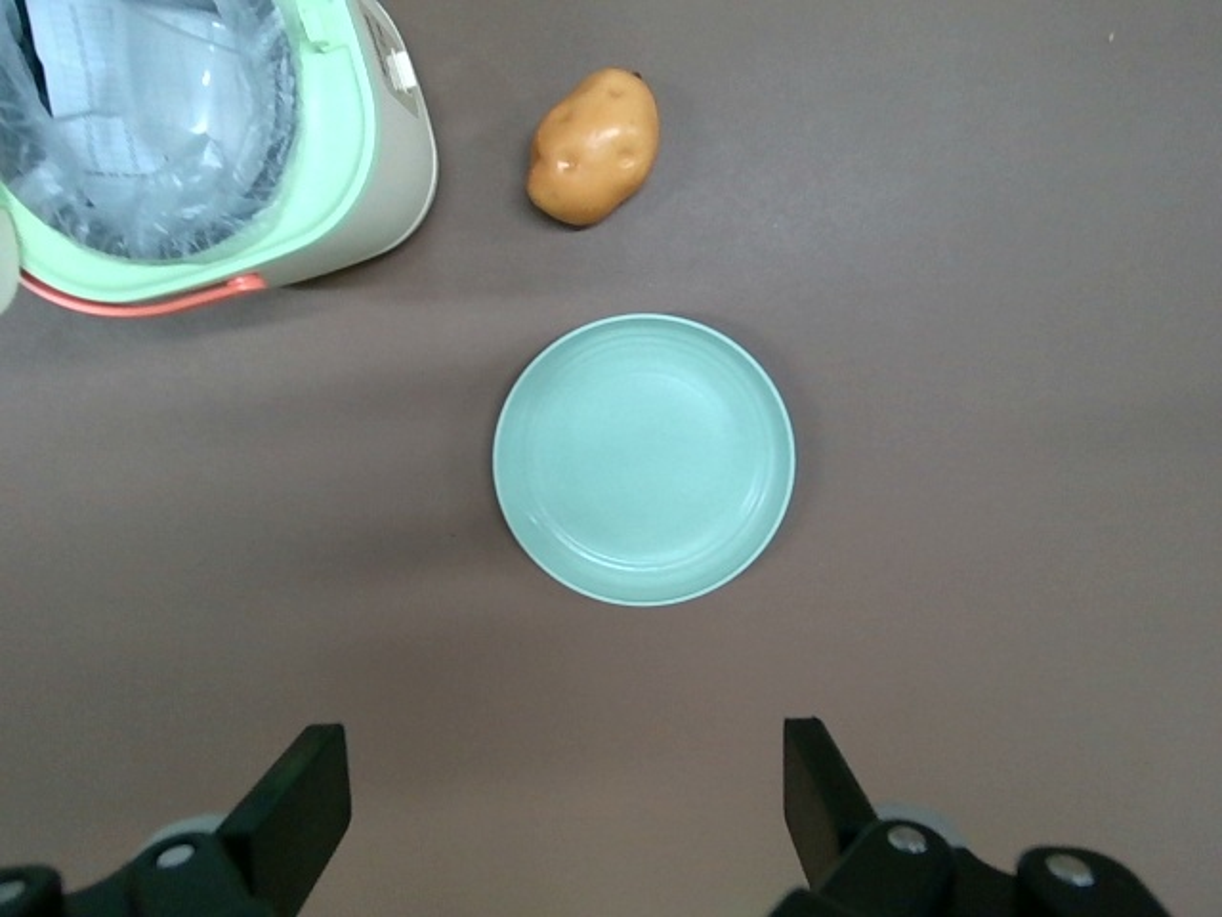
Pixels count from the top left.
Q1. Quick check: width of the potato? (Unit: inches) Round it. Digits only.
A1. 3

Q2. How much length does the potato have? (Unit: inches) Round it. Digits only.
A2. 4

